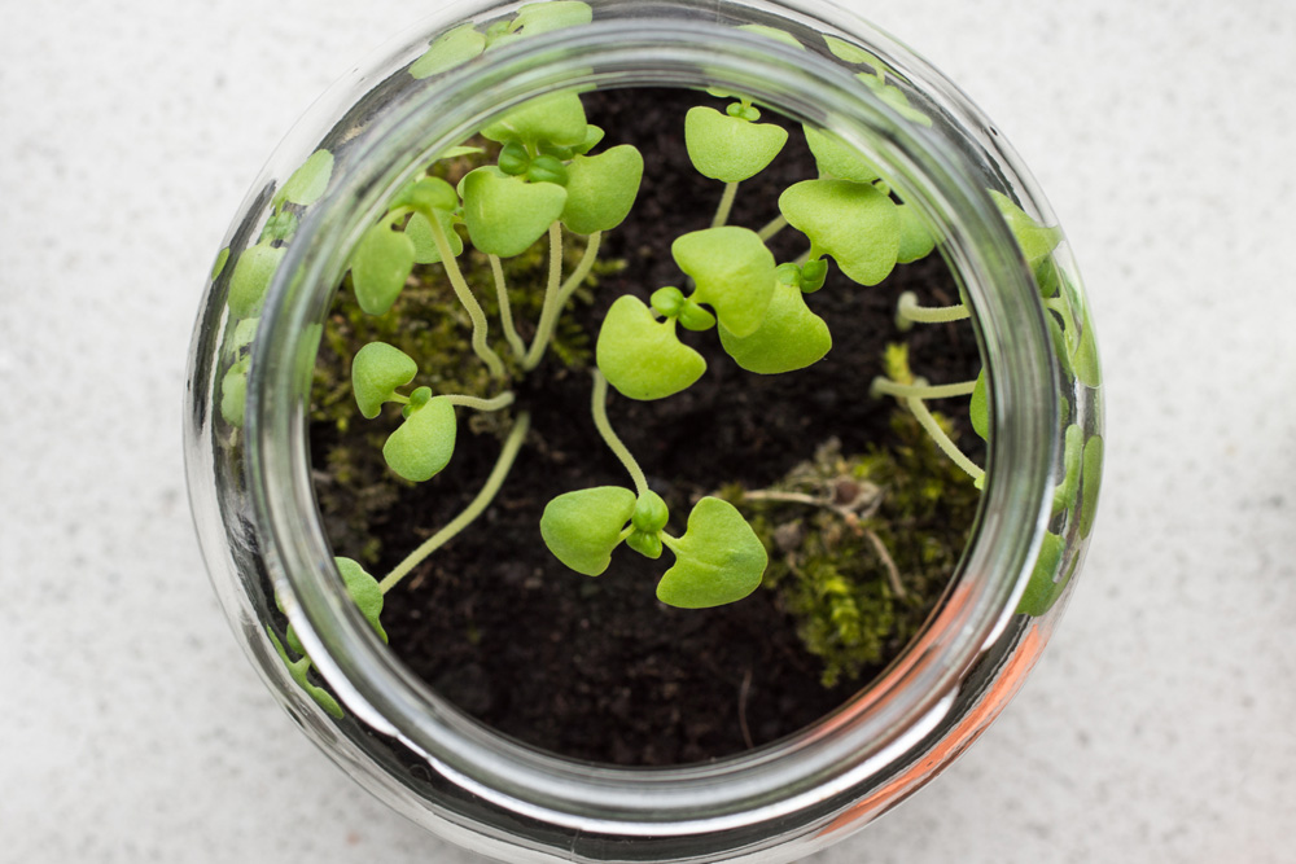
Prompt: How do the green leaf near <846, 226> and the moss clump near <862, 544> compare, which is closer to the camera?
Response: green leaf

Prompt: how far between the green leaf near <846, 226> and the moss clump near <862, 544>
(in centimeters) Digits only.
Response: 5.5

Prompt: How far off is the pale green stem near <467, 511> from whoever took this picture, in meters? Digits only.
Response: 0.155

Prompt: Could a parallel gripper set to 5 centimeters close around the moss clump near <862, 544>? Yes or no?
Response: yes

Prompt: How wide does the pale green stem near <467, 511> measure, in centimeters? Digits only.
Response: 0.2

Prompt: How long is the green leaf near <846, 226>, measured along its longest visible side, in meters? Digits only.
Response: 0.013

